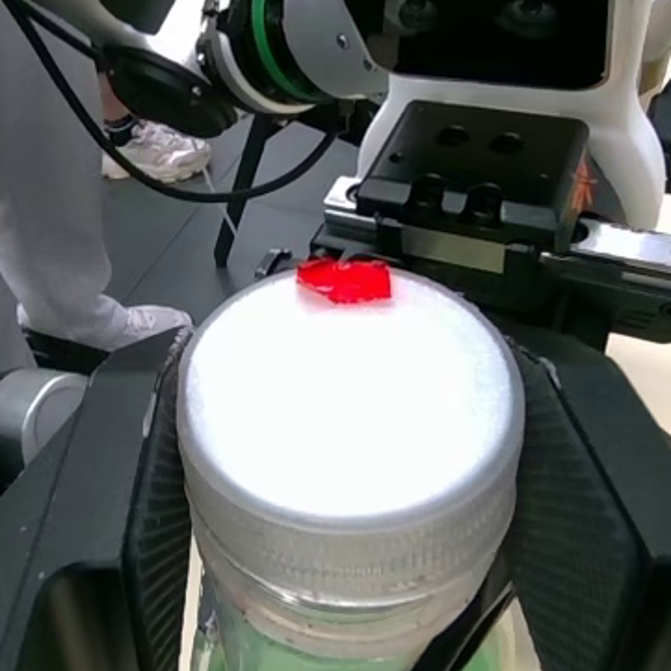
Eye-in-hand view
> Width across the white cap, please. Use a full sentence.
The white cap has a width of 3.5 centimeters.
